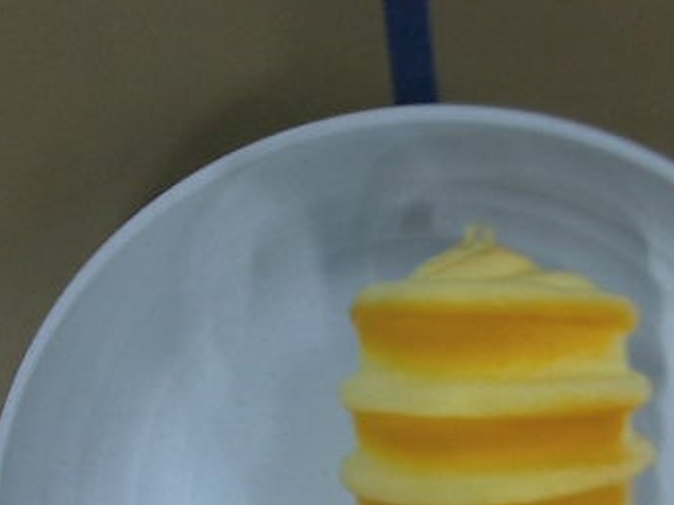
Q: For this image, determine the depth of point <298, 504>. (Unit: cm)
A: 22.3 centimeters.
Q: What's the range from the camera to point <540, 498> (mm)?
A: 172 millimeters.
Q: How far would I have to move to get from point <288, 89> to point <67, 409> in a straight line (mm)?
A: 88 millimeters.
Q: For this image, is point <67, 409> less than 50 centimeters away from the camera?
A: Yes.
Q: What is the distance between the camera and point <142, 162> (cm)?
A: 21.8 centimeters.
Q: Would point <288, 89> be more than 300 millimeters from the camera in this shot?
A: No.
